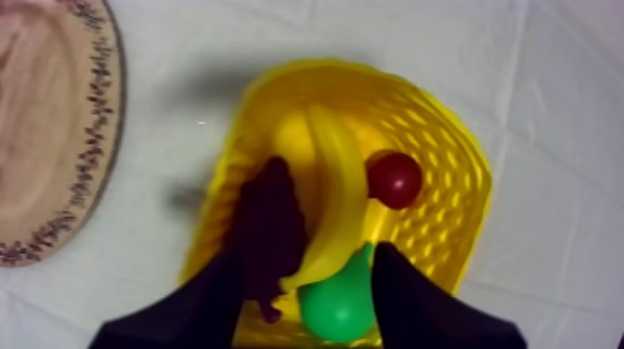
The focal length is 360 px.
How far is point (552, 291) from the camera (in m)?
0.376
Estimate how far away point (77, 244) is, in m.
0.265
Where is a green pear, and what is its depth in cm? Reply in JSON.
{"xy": [339, 301], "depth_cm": 26.0}
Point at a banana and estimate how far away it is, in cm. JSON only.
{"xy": [334, 200], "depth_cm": 27.4}
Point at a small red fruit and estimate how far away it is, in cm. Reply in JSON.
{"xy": [395, 179], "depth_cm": 28.0}
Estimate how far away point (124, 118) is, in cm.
26.8
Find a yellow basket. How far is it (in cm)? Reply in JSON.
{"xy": [447, 158], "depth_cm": 26.3}
